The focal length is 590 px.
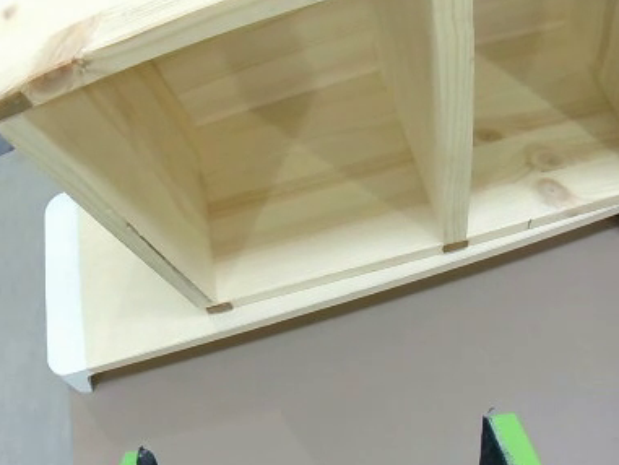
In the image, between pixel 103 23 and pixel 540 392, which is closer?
pixel 103 23

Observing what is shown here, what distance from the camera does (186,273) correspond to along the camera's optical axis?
36.9 cm

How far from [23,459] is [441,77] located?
1323 millimetres

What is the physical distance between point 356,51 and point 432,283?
207mm

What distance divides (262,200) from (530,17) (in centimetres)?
29.3

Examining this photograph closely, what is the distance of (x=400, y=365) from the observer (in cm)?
46.9

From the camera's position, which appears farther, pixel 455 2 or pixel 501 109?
pixel 501 109

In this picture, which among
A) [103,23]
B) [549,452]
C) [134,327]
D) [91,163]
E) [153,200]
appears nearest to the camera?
[103,23]

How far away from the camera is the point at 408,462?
1.423 ft

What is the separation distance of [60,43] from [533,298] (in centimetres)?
40.7

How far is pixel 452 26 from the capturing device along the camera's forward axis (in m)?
0.24

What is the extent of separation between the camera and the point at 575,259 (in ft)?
1.56

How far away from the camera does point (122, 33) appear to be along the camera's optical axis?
0.661ft

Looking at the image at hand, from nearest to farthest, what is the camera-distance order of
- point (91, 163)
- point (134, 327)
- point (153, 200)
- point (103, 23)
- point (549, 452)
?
point (103, 23)
point (91, 163)
point (153, 200)
point (549, 452)
point (134, 327)

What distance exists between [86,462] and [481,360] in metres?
0.35

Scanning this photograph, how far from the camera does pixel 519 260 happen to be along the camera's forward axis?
19.13 inches

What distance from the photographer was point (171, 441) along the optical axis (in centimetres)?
47.4

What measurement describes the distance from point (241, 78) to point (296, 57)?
4.9cm

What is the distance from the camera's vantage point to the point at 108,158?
286 millimetres

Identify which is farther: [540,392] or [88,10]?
[540,392]

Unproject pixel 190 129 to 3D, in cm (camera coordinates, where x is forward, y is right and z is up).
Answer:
(50.8, -10.3, 9.2)

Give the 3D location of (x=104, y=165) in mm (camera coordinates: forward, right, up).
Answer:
(279, -101, 35)

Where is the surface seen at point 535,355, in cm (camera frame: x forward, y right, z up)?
(45.0, 18.6, -9.6)
